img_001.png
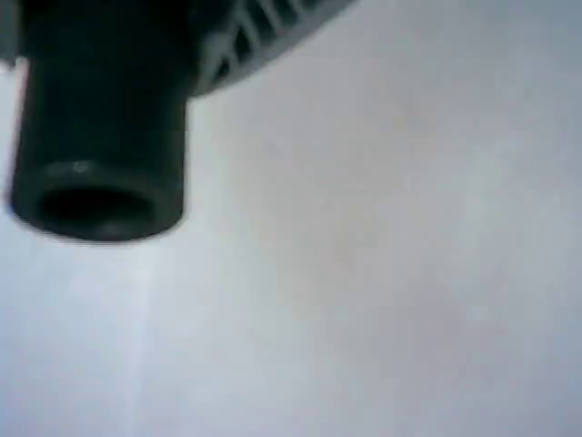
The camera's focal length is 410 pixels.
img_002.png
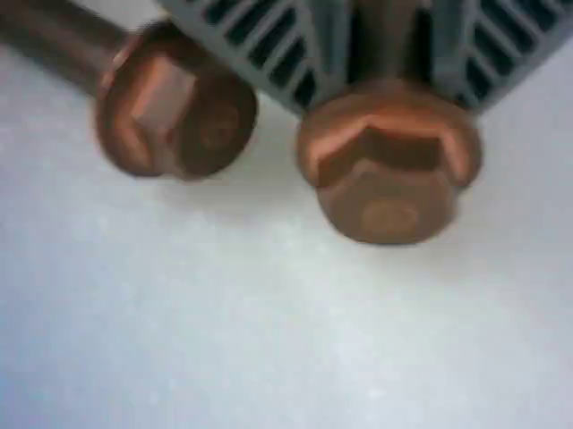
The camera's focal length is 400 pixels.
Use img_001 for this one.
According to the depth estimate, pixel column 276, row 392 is 21.4 cm from the camera.
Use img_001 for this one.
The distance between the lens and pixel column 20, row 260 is 23.9 cm.
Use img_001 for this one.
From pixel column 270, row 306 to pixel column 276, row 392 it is 4.5 cm.
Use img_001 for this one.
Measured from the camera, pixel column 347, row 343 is 22.4 cm away.
